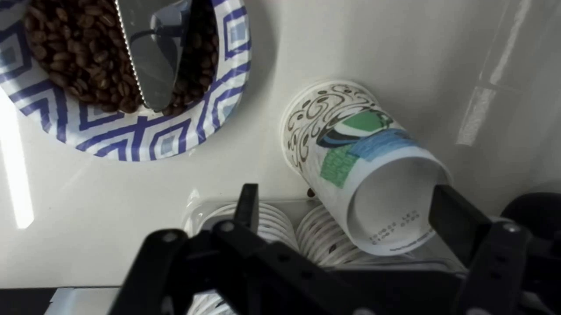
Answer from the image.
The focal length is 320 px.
What should the robot do to move the printed cup at pixel x=369, y=171 to where the patterned bowl at pixel x=143, y=136 is? Give the distances along the camera's left/right, up/down and forward/back. Give it in cm.
=> left 13.8, then up 2.2, then forward 6.8
Is the gripper opening of 3 cm wide enough to fit around the printed cup?
=> no
